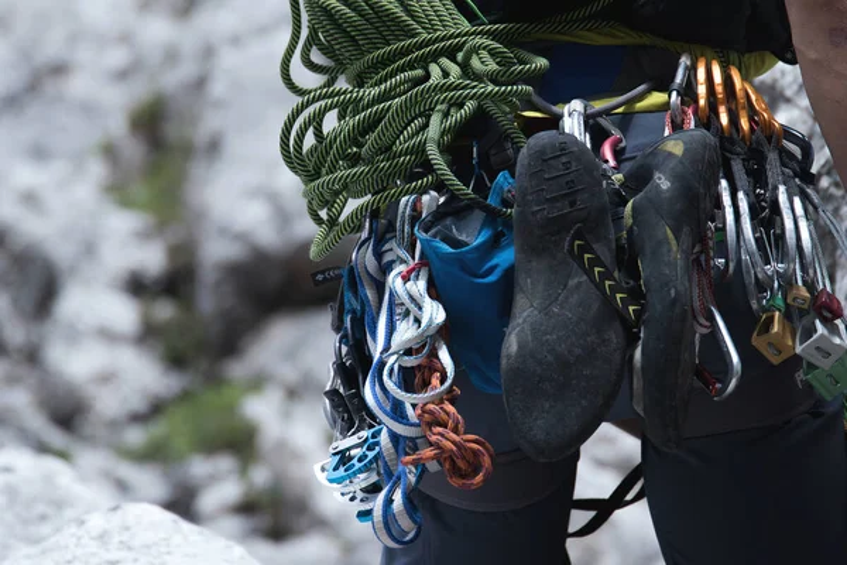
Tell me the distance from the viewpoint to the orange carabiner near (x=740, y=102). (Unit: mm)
1531

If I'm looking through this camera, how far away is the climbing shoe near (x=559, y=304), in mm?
1394

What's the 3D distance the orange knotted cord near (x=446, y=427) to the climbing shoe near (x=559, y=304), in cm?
14.5

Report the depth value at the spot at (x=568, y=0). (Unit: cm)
155.0

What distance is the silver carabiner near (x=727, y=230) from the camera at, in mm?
1444

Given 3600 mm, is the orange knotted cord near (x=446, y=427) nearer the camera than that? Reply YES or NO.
YES

